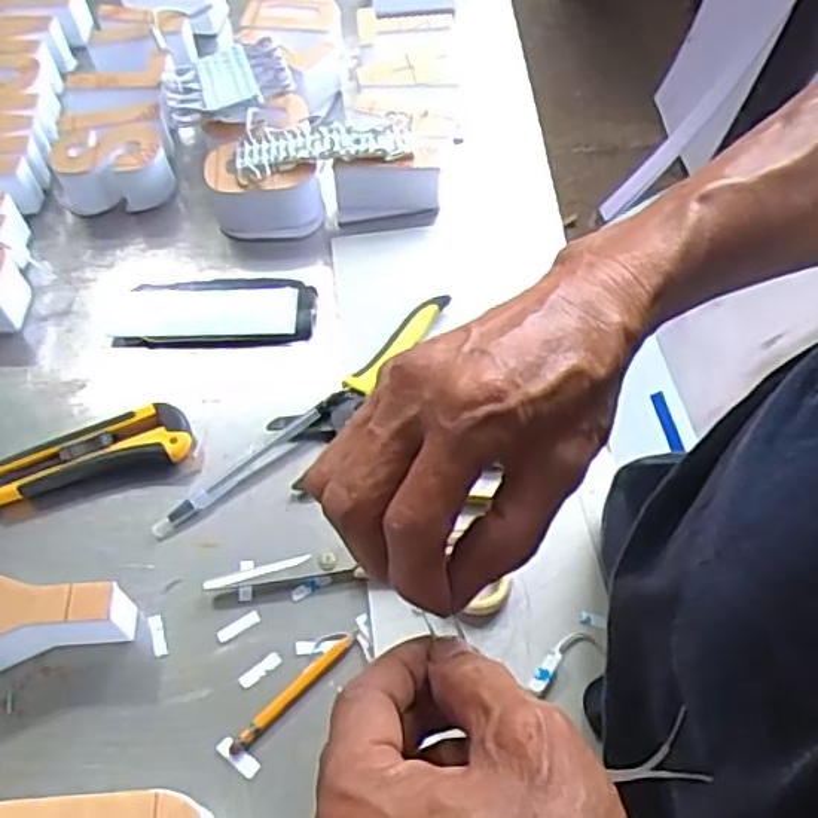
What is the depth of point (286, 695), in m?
0.462
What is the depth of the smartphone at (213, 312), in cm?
61.0
